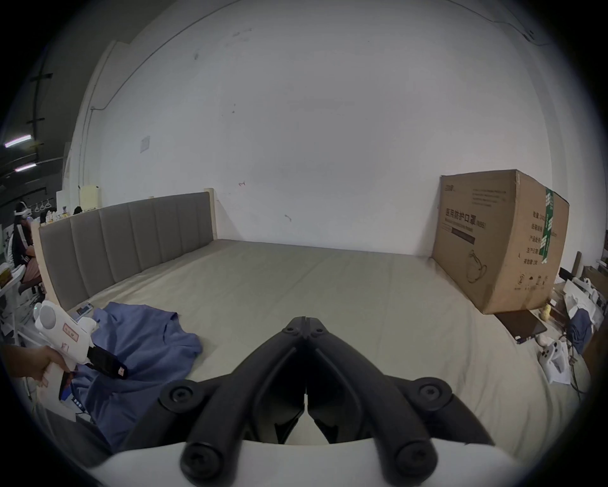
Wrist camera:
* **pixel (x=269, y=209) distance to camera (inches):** 44.7
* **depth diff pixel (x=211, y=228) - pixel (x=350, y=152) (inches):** 11.6
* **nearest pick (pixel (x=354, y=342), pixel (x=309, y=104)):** pixel (x=354, y=342)
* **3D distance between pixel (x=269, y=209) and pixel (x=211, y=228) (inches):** 18.6
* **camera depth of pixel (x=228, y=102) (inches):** 38.5
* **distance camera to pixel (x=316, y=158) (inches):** 38.3
